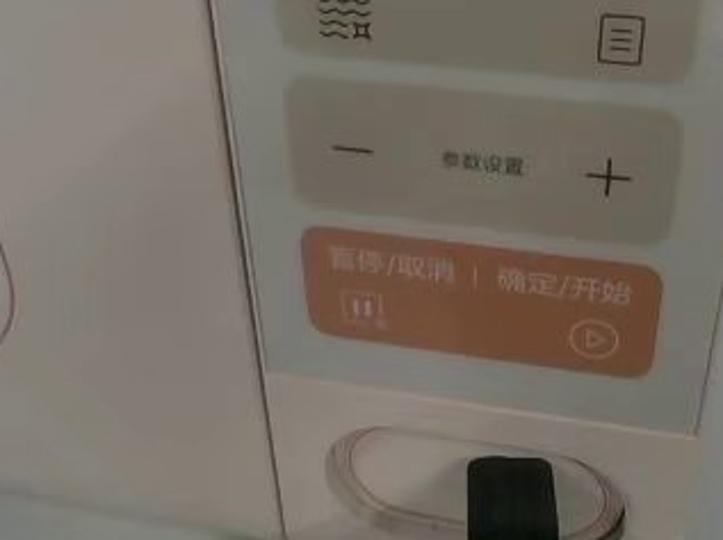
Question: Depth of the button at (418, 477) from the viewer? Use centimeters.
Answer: about 17.3 centimeters

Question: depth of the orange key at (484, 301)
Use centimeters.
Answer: about 14.8 centimeters

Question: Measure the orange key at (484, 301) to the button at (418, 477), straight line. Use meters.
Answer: about 0.047 meters

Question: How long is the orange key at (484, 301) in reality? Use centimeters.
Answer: about 5.9 centimeters

